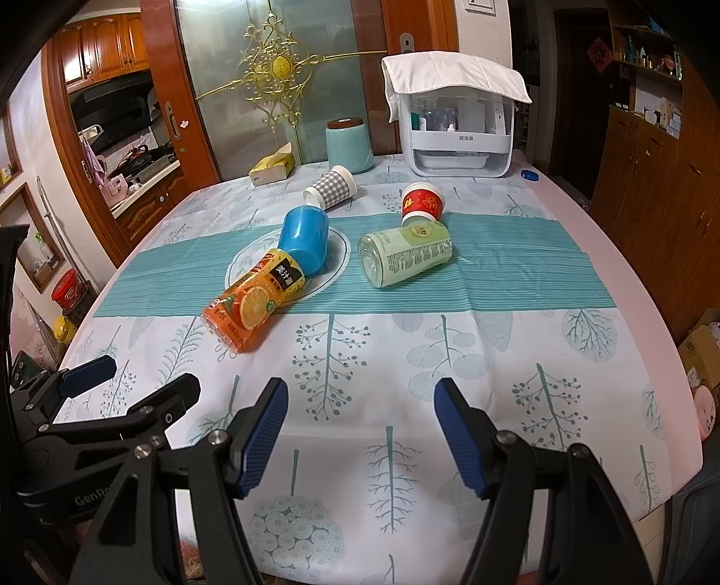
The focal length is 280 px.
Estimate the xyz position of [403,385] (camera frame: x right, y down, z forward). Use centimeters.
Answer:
(4.0, 7.1, 25.2)

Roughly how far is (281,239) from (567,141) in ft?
10.849

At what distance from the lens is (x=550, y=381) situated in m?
0.227

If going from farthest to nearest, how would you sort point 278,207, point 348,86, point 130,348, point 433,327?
point 348,86 > point 278,207 > point 130,348 > point 433,327

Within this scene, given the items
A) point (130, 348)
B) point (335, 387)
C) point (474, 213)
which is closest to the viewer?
point (335, 387)

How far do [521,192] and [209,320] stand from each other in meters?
0.629

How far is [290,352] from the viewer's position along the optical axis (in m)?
0.293

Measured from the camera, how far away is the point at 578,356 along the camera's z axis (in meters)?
0.237

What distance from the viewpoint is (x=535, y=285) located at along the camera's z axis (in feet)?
1.033

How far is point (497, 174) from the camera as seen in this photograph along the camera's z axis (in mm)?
541

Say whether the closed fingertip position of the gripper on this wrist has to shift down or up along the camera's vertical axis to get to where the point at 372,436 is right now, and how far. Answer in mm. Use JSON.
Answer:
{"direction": "down", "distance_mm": 73}

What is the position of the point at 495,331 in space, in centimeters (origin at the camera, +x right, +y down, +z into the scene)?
(14.8, 2.4, 27.8)

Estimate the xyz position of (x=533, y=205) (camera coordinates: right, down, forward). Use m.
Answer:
(0.352, -0.214, 0.455)

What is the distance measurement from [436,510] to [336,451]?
10.1 cm

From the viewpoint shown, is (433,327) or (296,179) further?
(296,179)

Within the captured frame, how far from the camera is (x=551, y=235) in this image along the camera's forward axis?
15.15 inches

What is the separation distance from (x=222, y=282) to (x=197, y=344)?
4.73 inches

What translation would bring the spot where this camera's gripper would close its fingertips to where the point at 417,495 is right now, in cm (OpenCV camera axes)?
(4.5, 11.3, 5.4)

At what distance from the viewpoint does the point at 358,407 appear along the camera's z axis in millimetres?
243

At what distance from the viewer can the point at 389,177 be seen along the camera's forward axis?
1.910 feet

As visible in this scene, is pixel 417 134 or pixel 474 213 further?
pixel 417 134

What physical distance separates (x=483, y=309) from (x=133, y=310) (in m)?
0.574

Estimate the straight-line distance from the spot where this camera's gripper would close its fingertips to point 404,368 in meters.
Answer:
0.143

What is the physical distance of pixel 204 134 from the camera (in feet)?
2.144

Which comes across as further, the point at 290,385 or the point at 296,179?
the point at 296,179

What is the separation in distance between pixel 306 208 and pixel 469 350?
0.966 ft

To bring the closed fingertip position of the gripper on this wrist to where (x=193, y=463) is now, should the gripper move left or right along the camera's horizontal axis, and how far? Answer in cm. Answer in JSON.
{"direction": "left", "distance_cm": 5.1}
